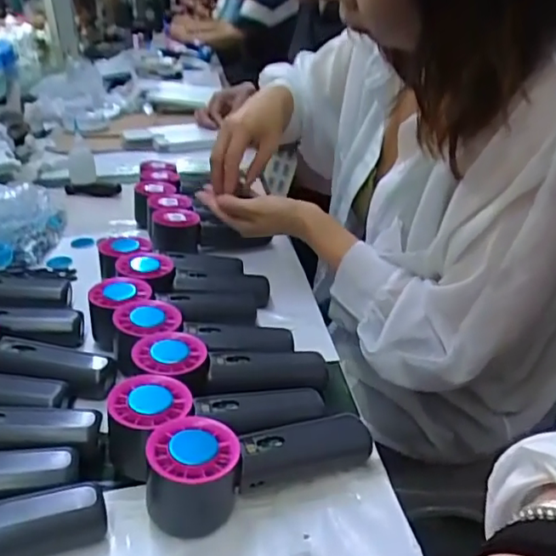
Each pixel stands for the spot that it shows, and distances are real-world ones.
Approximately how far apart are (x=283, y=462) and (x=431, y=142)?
30.7 cm

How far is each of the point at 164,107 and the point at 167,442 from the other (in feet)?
4.248

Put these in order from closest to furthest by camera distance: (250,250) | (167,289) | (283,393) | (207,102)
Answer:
1. (283,393)
2. (167,289)
3. (250,250)
4. (207,102)

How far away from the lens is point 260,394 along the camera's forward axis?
1.410ft

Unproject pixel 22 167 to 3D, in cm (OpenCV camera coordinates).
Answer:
(-45.8, -19.7, 103.0)

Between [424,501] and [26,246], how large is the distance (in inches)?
24.29

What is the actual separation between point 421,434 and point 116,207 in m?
0.572

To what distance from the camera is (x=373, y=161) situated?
0.695 m

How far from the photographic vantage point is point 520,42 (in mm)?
460

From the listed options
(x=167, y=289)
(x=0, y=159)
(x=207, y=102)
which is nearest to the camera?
(x=167, y=289)

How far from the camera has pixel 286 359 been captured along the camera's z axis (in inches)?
19.04

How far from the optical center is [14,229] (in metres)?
0.722

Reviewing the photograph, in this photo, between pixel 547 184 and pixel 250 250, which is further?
pixel 250 250

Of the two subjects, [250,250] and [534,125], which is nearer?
[534,125]

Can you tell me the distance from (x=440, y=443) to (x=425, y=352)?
0.189 metres

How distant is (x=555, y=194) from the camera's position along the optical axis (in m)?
0.471

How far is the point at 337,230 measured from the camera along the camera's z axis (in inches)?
24.75

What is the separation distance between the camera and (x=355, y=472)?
1.337ft

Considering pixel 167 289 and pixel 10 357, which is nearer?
pixel 10 357

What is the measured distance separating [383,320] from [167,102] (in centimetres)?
114.0

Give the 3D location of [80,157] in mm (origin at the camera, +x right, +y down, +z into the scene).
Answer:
(-331, -202, 962)

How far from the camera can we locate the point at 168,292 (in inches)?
21.96

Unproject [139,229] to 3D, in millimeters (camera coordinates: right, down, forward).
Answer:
(-188, -67, 782)
